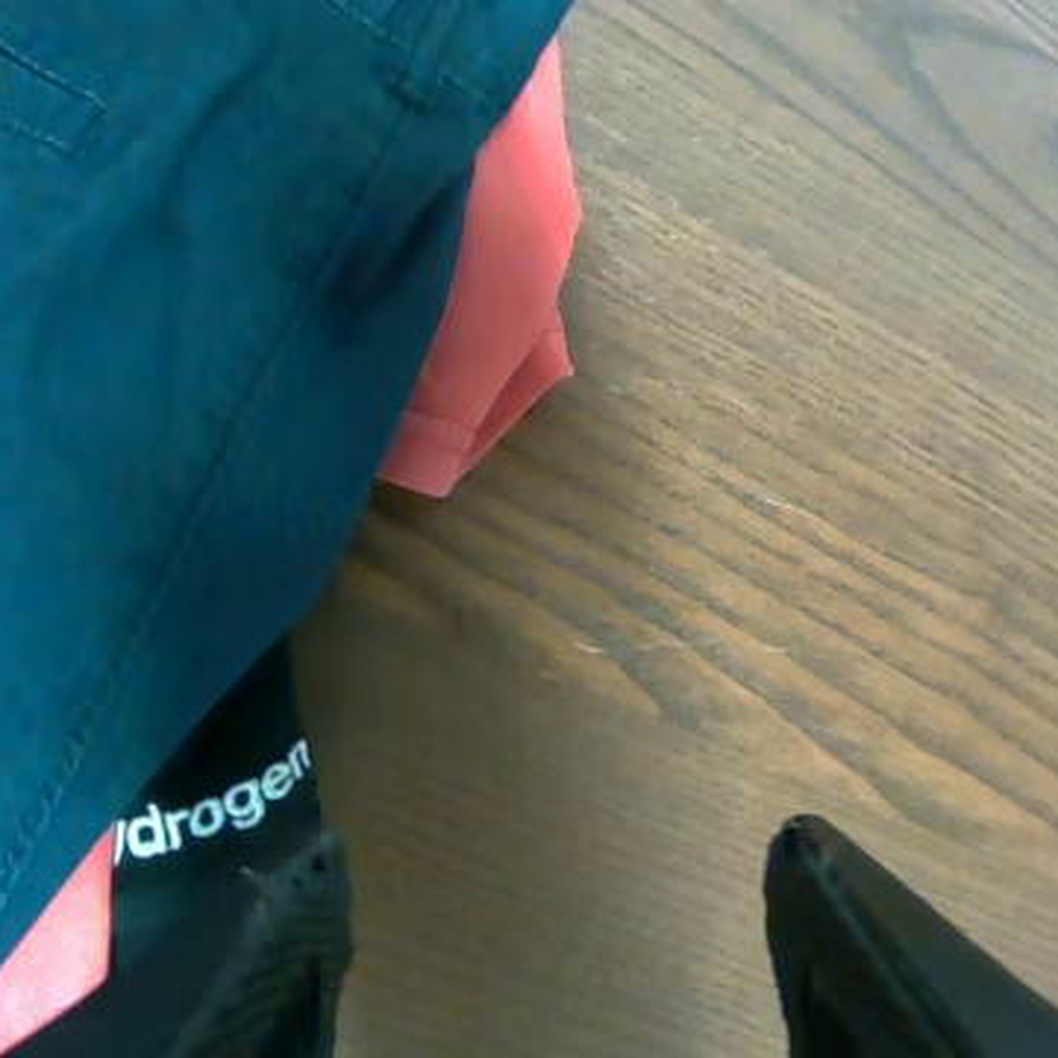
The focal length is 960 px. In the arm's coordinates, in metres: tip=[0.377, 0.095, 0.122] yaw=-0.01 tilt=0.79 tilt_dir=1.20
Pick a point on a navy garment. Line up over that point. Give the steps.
Navy garment: pixel (36, 239)
Going straight down, the gripper lands at: (359, 824)
Gap right in the image ~ -0.074 m
Gap up in the image ~ 0.106 m
Image right, in the arm's axes = (cos(yaw), sin(yaw)) = (cos(-0.01), sin(-0.01)) = (1.000, -0.010)
Image up, in the arm's axes = (-sin(yaw), cos(yaw)) = (0.010, 1.000)
Move = gap right * image right + gap up * image up = -0.074 * (1.000, -0.010) + 0.106 * (0.010, 1.000) = (-0.073, 0.107) m
Goal = tip + move = (0.377, 0.095) + (-0.073, 0.107) = (0.304, 0.202) m
Length of the move = sqrt((-0.073)**2 + 0.107**2) = 0.130 m
Lined up before moving (within 0.02 m)? 0.130 >= 0.02, so no
